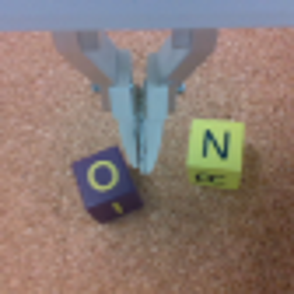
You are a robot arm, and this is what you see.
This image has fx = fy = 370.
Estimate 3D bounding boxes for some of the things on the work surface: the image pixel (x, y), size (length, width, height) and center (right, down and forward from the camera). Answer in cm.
purple letter cube: [106, 187], [3.7, 3.5, 3.4], [-2.5, 2.7, 25.0] cm
yellow letter cube: [215, 148], [3.6, 3.5, 3.4], [4.7, 0.6, 24.9] cm

